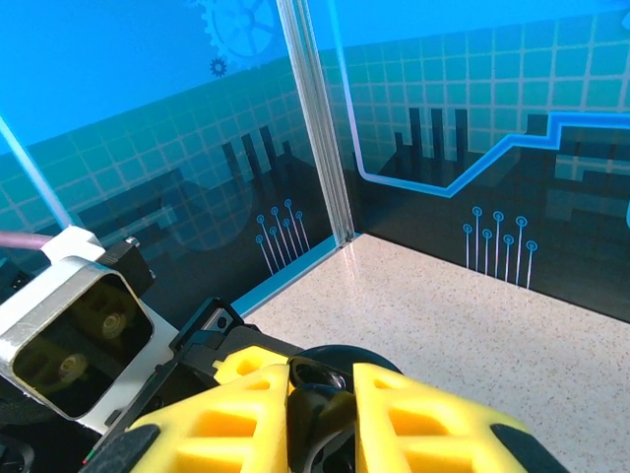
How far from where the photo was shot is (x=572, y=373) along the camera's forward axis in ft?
1.639

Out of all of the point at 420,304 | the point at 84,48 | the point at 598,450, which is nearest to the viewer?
the point at 598,450

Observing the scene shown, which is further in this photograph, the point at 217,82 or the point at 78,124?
the point at 217,82

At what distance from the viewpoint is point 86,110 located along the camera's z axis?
22.09 inches

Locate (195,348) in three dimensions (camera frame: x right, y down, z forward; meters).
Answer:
(-0.054, 0.048, 0.171)

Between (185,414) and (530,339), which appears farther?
(530,339)

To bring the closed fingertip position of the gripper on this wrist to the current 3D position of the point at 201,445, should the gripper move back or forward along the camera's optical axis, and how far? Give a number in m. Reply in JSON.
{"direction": "back", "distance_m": 0.034}

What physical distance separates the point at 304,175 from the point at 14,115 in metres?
0.510

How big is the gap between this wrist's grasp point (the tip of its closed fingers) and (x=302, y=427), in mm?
11

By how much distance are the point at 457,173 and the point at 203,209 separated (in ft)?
1.500

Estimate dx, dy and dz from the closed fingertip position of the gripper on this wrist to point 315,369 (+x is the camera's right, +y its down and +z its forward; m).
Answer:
(-0.002, 0.007, 0.033)

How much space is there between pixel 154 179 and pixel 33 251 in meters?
0.205

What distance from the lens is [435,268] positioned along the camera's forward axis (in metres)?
0.744

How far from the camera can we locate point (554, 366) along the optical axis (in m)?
0.514

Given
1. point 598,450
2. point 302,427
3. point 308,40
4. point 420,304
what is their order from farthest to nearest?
point 308,40 > point 420,304 > point 598,450 > point 302,427

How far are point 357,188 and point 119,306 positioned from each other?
2.475 feet

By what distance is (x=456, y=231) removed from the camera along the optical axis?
706mm

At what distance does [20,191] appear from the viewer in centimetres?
53.5

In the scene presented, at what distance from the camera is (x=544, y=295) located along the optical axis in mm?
624

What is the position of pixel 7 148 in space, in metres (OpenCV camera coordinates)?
(-0.417, -0.124, 0.514)

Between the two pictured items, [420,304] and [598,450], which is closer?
[598,450]

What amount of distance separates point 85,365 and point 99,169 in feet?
1.808

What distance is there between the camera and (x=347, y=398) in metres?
0.089

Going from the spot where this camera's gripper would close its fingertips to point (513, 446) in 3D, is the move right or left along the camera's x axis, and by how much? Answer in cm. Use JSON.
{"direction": "right", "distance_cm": 2.8}

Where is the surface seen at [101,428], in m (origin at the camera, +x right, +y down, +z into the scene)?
(-0.089, 0.078, 0.158)

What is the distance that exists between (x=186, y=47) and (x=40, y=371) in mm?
636

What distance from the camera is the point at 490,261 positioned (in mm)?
678
